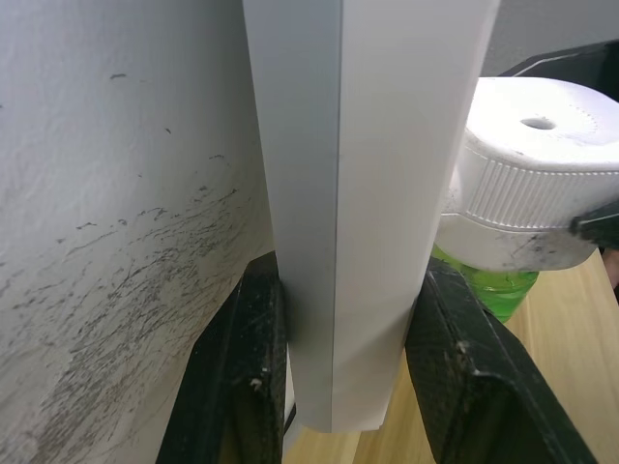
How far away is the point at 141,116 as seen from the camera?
0.238 ft

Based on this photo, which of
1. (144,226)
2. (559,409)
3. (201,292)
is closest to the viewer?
(559,409)

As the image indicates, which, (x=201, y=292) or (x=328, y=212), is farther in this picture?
(x=201, y=292)

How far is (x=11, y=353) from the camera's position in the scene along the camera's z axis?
0.068 meters

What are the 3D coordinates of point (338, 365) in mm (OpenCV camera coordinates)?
(6, 31, 85)

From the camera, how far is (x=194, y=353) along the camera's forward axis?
2.48 inches

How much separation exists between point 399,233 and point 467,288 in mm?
20

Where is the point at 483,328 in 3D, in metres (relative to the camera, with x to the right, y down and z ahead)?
(0.029, 0.016, 0.062)

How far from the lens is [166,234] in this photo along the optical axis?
0.293 ft

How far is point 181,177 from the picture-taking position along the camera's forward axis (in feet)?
0.281

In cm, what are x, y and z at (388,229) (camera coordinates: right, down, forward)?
(1.3, 0.0, 6.2)

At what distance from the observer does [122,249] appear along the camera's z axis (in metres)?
0.080

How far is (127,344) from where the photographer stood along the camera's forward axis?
0.093 meters

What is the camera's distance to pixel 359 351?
0.268ft

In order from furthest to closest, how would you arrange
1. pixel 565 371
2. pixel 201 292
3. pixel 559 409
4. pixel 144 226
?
1. pixel 565 371
2. pixel 201 292
3. pixel 144 226
4. pixel 559 409

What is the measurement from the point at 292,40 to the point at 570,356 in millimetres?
422

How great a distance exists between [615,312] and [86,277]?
49.9 centimetres

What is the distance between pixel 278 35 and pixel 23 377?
0.253 ft

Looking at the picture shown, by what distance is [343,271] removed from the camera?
0.220ft

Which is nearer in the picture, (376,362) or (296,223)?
(296,223)

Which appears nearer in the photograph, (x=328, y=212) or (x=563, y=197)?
(x=328, y=212)
